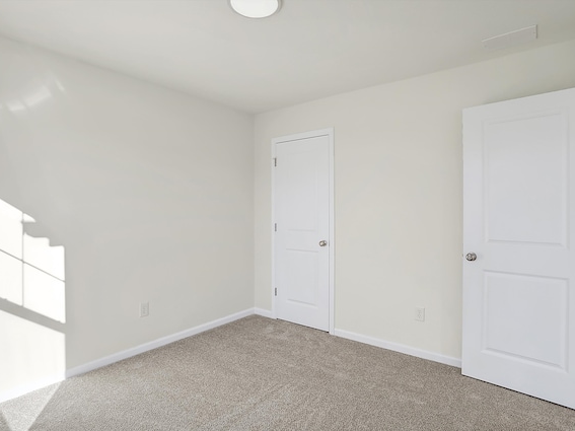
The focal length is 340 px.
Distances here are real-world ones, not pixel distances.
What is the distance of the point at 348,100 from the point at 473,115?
1244 mm

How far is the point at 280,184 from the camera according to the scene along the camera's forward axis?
4.01m

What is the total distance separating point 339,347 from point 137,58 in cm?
301

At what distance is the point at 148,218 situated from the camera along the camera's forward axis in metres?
3.16

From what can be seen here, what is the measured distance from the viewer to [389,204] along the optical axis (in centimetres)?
315

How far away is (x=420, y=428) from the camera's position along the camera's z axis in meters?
1.98

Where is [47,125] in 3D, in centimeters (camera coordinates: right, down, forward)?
(-176, -66, 253)

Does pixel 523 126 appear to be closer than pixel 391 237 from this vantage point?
Yes

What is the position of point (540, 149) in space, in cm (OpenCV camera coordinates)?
(171, -45, 227)

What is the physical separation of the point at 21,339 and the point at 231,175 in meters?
2.37

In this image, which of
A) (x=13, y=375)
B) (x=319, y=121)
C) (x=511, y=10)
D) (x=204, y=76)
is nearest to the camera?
(x=511, y=10)

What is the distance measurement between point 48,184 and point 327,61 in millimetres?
2303

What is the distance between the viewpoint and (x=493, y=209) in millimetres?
2447

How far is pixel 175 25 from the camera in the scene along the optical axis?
219 cm

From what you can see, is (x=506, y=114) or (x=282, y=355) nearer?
(x=506, y=114)

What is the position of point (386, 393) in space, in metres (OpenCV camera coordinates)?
(0.69, 1.24, 2.36)

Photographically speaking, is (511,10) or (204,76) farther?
(204,76)

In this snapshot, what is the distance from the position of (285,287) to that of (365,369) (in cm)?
147

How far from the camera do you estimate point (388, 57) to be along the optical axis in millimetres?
2612

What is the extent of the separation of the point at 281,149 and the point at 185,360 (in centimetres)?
241

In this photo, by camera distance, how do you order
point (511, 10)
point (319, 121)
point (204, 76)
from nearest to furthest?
point (511, 10)
point (204, 76)
point (319, 121)

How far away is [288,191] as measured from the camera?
12.9 ft

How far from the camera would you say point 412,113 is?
301cm
